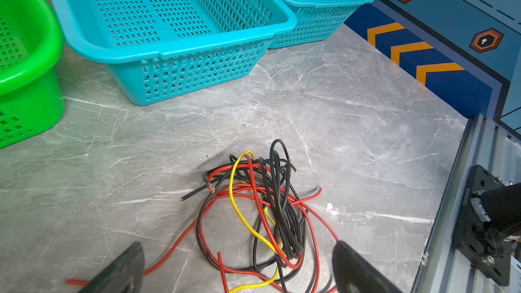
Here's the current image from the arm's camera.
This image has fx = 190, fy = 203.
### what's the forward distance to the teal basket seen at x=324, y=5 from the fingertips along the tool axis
12.3 inches

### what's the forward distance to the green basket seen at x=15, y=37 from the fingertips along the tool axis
9.2 inches

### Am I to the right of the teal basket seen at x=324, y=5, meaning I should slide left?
No

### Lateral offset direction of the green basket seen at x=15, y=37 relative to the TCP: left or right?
Left

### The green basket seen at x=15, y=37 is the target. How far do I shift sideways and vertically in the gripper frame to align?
12.0 inches left; 3.5 inches up

